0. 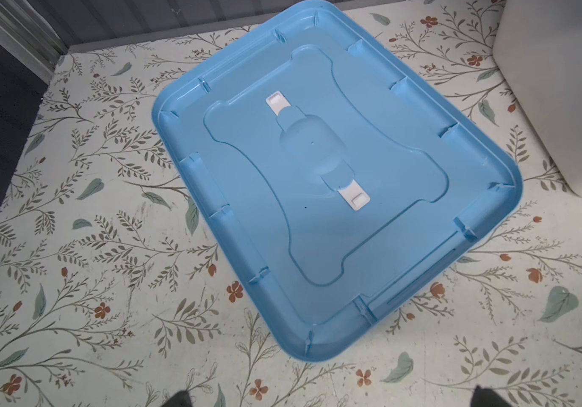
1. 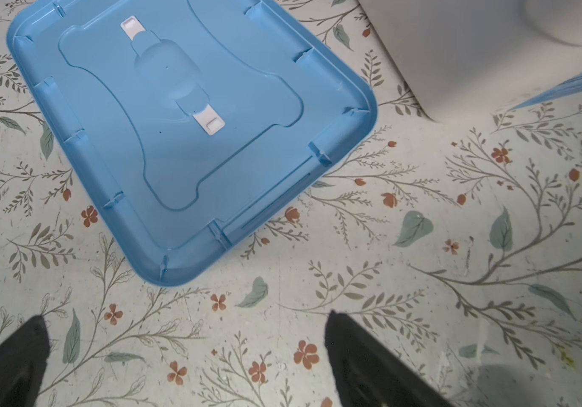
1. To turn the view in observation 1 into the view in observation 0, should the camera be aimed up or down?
up
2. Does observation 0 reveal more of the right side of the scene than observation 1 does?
no
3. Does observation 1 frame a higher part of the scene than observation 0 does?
no
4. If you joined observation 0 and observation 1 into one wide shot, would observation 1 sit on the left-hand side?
no
